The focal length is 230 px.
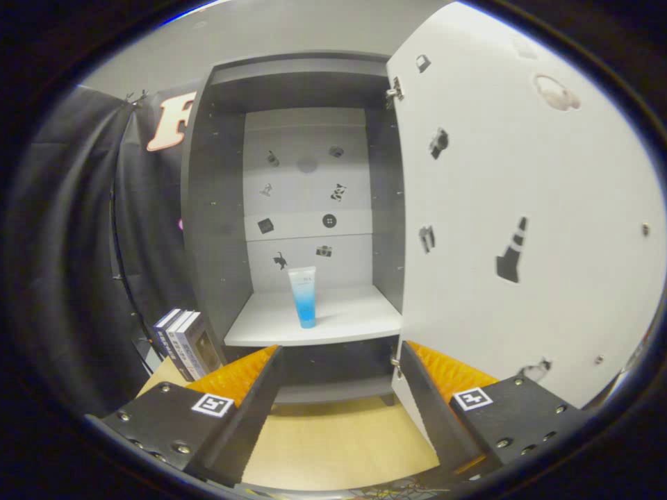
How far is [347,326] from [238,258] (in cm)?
32.3

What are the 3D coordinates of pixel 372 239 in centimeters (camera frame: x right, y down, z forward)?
(11.0, -3.5, 63.6)

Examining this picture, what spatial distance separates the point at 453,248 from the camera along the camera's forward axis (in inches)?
9.73

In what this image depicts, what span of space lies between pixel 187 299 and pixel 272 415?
597 millimetres

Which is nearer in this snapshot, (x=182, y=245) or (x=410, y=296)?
(x=410, y=296)

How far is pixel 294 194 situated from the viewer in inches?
23.79

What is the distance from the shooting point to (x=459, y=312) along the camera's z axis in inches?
9.22

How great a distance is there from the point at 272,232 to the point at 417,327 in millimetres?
457

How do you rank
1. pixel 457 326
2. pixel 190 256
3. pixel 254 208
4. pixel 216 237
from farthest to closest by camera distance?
pixel 254 208 → pixel 216 237 → pixel 190 256 → pixel 457 326

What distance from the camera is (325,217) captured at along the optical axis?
2.040ft

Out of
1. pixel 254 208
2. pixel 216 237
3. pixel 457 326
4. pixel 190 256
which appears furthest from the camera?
pixel 254 208

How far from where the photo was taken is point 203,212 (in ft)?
1.178

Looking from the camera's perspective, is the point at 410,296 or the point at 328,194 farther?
the point at 328,194

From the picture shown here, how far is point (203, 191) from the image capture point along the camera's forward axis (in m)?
0.355

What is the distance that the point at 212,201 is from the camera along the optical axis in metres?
0.399

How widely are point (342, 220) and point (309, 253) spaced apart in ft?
0.452

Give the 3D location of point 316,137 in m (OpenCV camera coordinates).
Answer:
(-0.052, -0.379, 0.591)

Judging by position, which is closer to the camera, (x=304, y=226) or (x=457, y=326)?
(x=457, y=326)

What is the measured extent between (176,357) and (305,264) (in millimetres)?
550

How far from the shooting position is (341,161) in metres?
0.609

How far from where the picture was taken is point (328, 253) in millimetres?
634

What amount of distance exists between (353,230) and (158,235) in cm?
73.8

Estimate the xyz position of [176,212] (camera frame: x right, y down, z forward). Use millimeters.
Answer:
(-589, -169, 701)
